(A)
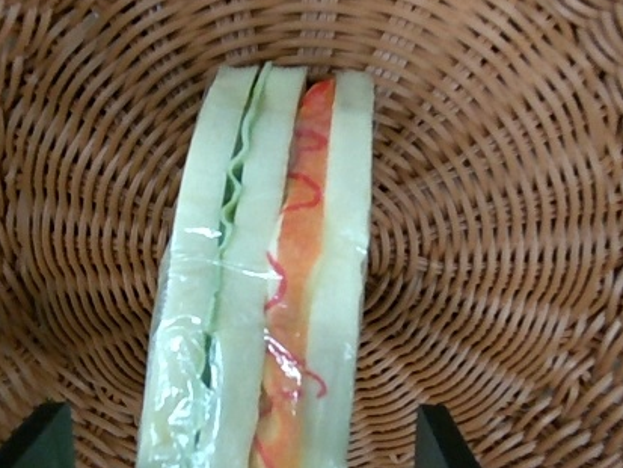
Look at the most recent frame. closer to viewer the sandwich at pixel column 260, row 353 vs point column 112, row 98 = The sandwich at pixel column 260, row 353
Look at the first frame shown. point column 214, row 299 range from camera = 14.0 cm
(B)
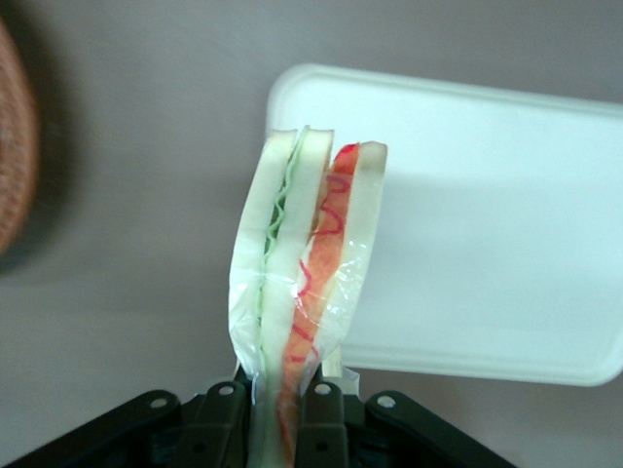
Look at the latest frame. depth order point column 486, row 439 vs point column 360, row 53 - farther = Point column 486, row 439
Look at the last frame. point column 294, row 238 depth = 13.2 cm
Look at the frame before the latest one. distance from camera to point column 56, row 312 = 22.3 cm
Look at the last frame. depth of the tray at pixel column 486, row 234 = 34.0 cm
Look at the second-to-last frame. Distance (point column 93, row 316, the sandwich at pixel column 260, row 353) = 11.1 cm
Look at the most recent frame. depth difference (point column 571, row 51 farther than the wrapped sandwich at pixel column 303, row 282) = 16.8 cm
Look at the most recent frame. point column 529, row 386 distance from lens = 39.8 cm
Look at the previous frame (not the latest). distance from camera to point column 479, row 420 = 23.9 cm
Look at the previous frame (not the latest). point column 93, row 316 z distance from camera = 22.2 cm
